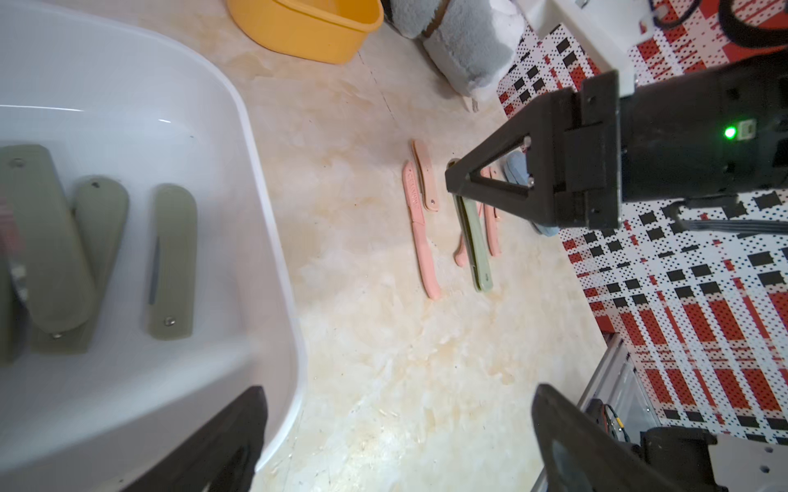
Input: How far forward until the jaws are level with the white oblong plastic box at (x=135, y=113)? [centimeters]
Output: about 15.9 cm
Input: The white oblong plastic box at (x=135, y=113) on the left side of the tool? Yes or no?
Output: yes
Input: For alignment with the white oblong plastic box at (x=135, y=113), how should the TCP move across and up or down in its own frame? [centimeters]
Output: left: 19.2 cm, up: 7.6 cm
